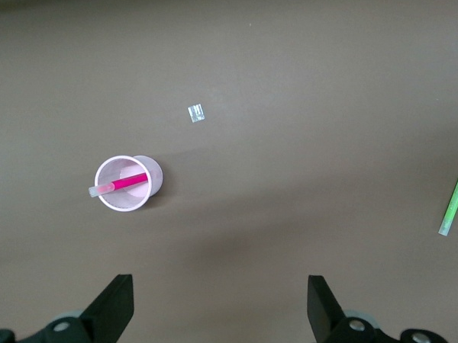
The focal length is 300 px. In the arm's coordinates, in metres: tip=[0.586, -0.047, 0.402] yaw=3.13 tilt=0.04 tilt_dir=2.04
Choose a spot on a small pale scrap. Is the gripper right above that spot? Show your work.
Small pale scrap: at (196, 113)
Spot straight below the gripper: (231, 177)
Offset right in the image ≈ -0.063 m
Offset up in the image ≈ 0.121 m
Image right, in the arm's axes = (cos(yaw), sin(yaw)) = (cos(3.13), sin(3.13)) = (-1.000, 0.012)
Image up, in the arm's axes = (-sin(yaw), cos(yaw)) = (-0.012, -1.000)
Move = offset right · image right + offset up · image up = -0.063 · (-1.000, 0.012) + 0.121 · (-0.012, -1.000) = (0.062, -0.122) m
Goal = tip + move = (0.586, -0.047) + (0.062, -0.122) = (0.648, -0.169) m
Length of the move = √(0.062² + (-0.122)²) = 0.137 m
Lined up (within 0.02 m)? 0.137 ≥ 0.02, so no
